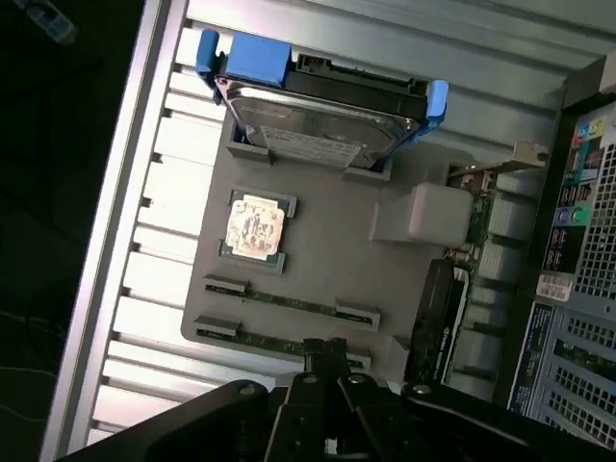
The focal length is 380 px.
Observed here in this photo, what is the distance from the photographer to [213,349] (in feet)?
1.073

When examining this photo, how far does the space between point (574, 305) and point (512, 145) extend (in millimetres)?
144

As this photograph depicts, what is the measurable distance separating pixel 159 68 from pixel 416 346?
31.1cm

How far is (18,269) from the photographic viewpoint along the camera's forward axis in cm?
115.7

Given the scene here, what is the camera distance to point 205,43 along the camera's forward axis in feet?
0.529

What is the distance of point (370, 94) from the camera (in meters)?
0.174

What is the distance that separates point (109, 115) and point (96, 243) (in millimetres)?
998

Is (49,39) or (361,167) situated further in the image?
(49,39)

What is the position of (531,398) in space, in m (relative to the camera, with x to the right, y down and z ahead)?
(0.189, 0.137, 0.315)

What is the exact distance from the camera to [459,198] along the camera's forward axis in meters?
0.185

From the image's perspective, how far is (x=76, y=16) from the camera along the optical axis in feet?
3.782

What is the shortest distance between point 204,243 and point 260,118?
14.4 cm

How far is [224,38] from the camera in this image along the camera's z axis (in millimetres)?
325

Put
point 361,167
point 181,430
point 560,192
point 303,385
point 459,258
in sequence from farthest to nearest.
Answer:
point 560,192, point 361,167, point 459,258, point 303,385, point 181,430

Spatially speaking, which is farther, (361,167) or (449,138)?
(449,138)

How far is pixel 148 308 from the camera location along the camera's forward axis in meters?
0.326

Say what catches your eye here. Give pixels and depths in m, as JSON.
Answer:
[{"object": "dark expansion card", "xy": [438, 322], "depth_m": 0.254}, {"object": "silver processor", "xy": [253, 227], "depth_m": 0.306}, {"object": "hard drive", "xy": [318, 123], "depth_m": 0.197}]

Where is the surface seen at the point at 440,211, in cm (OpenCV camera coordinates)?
(6.5, -1.2, 18.5)
